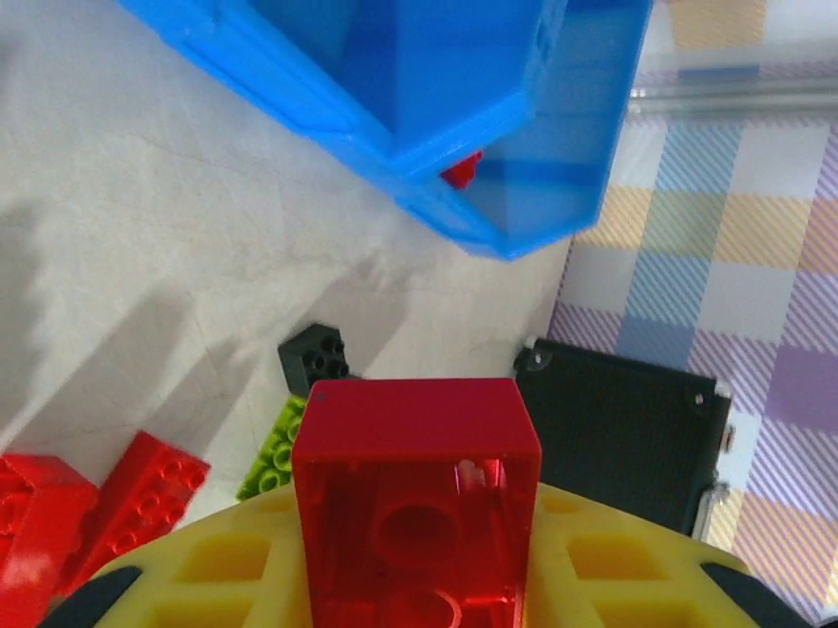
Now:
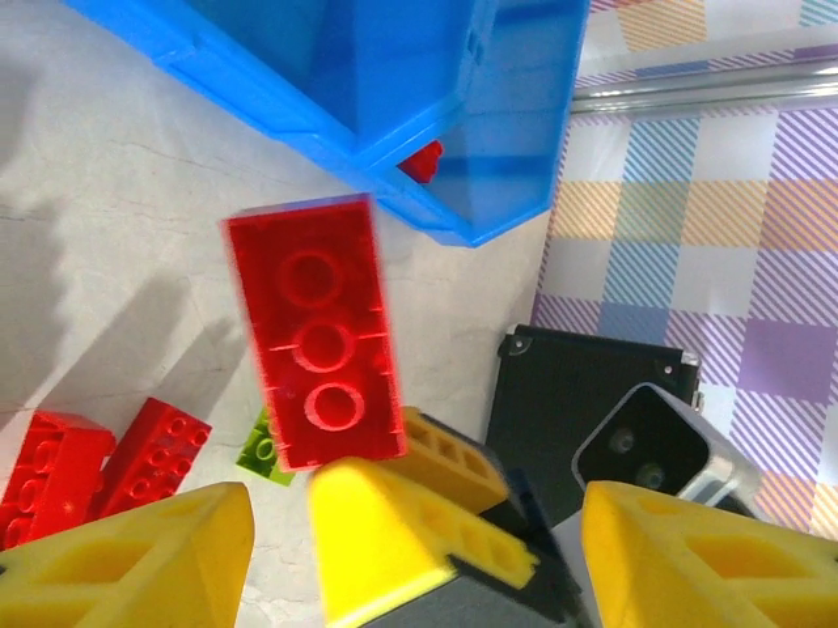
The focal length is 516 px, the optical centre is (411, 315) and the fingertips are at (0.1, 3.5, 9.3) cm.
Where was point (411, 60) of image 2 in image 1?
[467, 52]
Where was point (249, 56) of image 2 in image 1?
[281, 39]
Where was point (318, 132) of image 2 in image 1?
[353, 132]
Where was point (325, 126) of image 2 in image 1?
[361, 125]
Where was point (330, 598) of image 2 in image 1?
out of view
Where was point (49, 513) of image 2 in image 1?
[13, 584]
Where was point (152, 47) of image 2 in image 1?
[163, 22]
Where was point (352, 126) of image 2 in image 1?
[391, 127]
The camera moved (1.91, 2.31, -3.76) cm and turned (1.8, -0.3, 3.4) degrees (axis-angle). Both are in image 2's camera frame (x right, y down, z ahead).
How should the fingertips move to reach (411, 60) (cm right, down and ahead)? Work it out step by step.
Match in image 1: (467, 52)
Lens distortion: small
Without the rotation = (467, 52) rotated by (-1.8, 0.3, -3.4) degrees = (454, 69)
Disparity in x = 454 - 411 = 43 px
Pixels from centre = 454 - 411 = 43 px
Depth = (focal length · move right - pixels from centre · move ahead) / disparity = (516 · 1.91 - 43 · (-3.76)) / 43 = (985.56 - (-161.68)) / 43 = 1147.24 / 43 = 26.7 cm
Right of the camera = (x - centre x) · depth / focal length = (411 - 411) · 26.7 / 516 = 0.0 cm
Down from the camera = (y - centre y) · depth / focal length = (60 - 315) · 26.7 / 516 = -13.2 cm
Offset = (right, down, depth) - fingertips = (0.0, -13.2, 26.7) - (0.1, 3.5, 9.3) = (-0.1, -16.7, 17.4) cm
Is that point where the fingertips would close? no
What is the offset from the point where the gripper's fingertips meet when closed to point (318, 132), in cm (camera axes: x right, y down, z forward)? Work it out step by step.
Match in image 1: (353, 132)
Lens distortion: small
Without the rotation = (353, 132) rotated by (-1.8, 0.3, -3.4) degrees = (346, 154)
Disparity in x = 346 - 318 = 28 px
Pixels from centre = 346 - 411 = -65 px
Depth = (focal length · move right - pixels from centre · move ahead) / disparity = (516 · 1.91 - (-65) · (-3.76)) / 28 = (985.56 - 244.4) / 28 = 741.16 / 28 = 26.5 cm
Right of the camera = (x - centre x) · depth / focal length = (318 - 411) · 26.5 / 516 = -4.8 cm
Down from the camera = (y - centre y) · depth / focal length = (132 - 315) · 26.5 / 516 = -9.4 cm
Offset = (right, down, depth) - fingertips = (-4.8, -9.4, 26.5) - (0.1, 3.5, 9.3) = (-4.9, -12.9, 17.2) cm
Is that point where the fingertips would close? no
